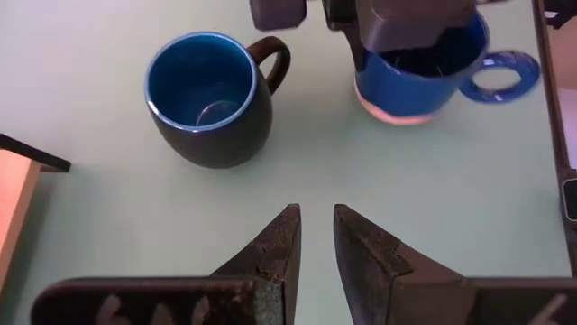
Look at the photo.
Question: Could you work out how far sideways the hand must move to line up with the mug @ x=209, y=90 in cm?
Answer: left: 9.2

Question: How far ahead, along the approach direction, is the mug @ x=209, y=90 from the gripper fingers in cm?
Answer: 20.2

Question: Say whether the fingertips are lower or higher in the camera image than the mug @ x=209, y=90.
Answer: lower

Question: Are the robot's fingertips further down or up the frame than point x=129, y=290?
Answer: up

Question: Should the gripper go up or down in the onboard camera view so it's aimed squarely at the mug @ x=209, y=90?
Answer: up

